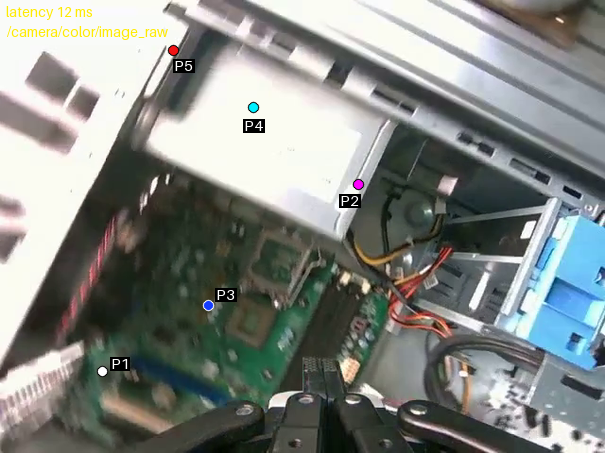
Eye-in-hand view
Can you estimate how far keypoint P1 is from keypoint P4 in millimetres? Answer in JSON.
{"value_mm": 290}
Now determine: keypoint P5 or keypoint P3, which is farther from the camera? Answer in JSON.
{"value": "keypoint P3"}
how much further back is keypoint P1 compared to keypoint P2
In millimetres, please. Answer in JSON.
{"value_mm": 125}
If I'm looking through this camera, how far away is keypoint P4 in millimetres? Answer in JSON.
{"value_mm": 221}
